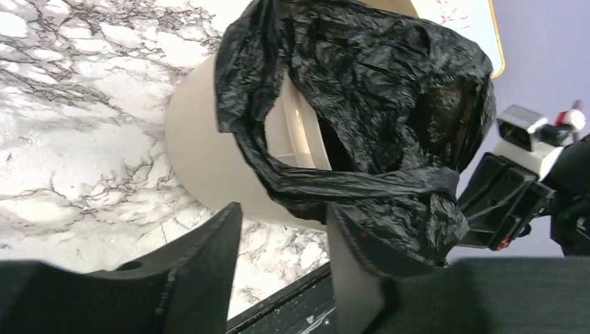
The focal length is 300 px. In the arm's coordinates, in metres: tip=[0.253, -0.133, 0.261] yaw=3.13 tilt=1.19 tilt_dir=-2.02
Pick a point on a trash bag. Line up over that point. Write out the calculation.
Trash bag: pixel (389, 74)
Spot straight below the gripper: (120, 210)
Offset right in the image ≈ 0.071 m
Offset up in the image ≈ 0.086 m
Image right, in the arm's axes = (cos(yaw), sin(yaw)) = (cos(3.13), sin(3.13)) = (-1.000, 0.012)
Image up, in the arm's axes = (-sin(yaw), cos(yaw)) = (-0.012, -1.000)
Move = offset right · image right + offset up · image up = 0.071 · (-1.000, 0.012) + 0.086 · (-0.012, -1.000) = (-0.072, -0.085) m
Goal = tip + move = (0.253, -0.133) + (-0.072, -0.085) = (0.181, -0.218) m
Distance to move = √((-0.072)² + (-0.085)²) = 0.111 m
Lined up before moving (within 0.02 m)? 0.111 ≥ 0.02, so no
